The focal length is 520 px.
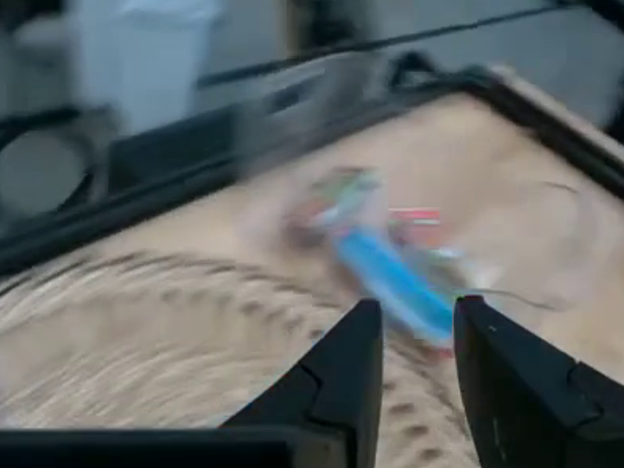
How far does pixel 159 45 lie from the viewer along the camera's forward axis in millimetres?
1619

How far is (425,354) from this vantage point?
0.374 metres

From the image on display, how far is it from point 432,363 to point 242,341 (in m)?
0.137

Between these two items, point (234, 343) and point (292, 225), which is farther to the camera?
point (292, 225)

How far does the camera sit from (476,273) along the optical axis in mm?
464

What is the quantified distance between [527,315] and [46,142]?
1648 millimetres

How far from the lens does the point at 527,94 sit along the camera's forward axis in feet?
2.536

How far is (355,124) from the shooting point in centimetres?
57.0

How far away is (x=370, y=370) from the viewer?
2.92 inches

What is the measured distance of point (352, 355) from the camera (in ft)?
0.251

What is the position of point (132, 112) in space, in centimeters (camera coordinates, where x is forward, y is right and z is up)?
(173.9, -57.7, 39.8)

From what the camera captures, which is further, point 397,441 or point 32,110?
point 32,110

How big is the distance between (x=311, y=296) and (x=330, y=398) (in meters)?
0.316

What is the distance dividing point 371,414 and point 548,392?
0.027m

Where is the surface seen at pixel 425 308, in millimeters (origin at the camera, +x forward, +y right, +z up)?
(376, 85, -55)

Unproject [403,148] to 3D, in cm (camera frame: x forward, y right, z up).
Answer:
(58.0, 10.6, 9.7)

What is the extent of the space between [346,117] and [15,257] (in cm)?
35.2

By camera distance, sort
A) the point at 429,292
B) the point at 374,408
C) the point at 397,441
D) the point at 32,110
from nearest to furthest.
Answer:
the point at 374,408, the point at 397,441, the point at 429,292, the point at 32,110

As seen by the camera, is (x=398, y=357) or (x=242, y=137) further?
(x=242, y=137)

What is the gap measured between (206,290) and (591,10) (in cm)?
107.9

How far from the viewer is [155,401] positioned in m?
0.302

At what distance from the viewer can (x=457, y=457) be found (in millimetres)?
319

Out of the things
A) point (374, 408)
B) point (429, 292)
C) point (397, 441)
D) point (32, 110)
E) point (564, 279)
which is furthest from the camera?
point (32, 110)
